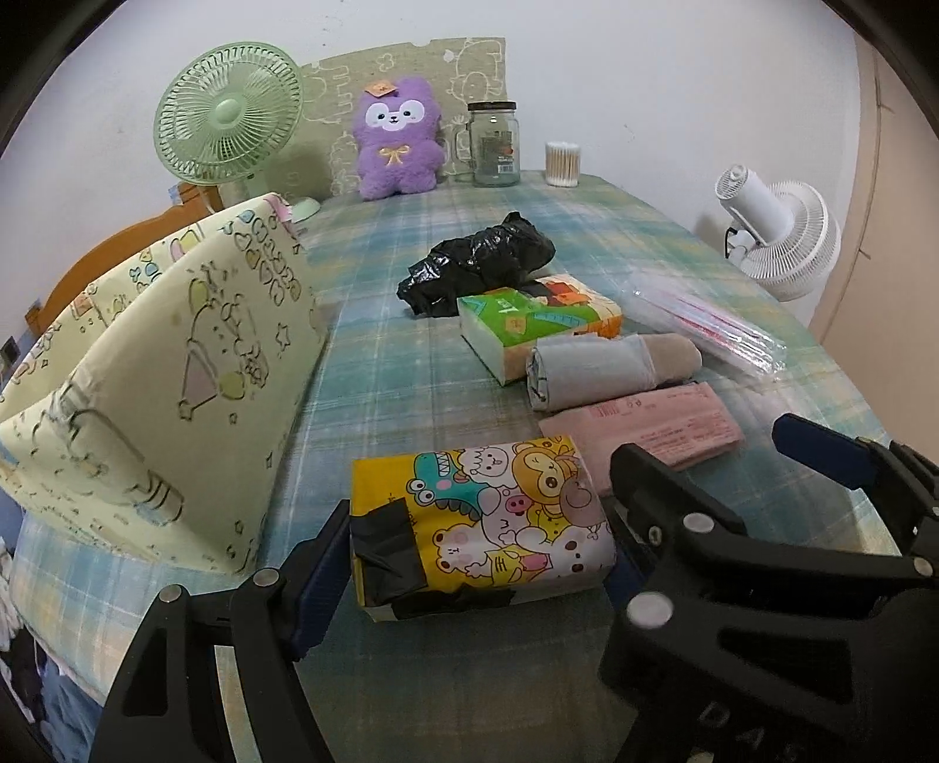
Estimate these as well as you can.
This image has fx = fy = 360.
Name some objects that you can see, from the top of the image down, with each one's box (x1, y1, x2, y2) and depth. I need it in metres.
- purple plush toy: [353, 77, 445, 200], 0.404 m
- glass jar: [467, 101, 521, 187], 0.401 m
- cotton swab container: [545, 141, 580, 187], 0.439 m
- black plastic bag: [397, 211, 555, 317], 0.195 m
- clear plastic package: [624, 279, 786, 380], 0.173 m
- rolled white cloth: [526, 334, 701, 412], 0.146 m
- pink tissue pack: [540, 383, 744, 495], 0.135 m

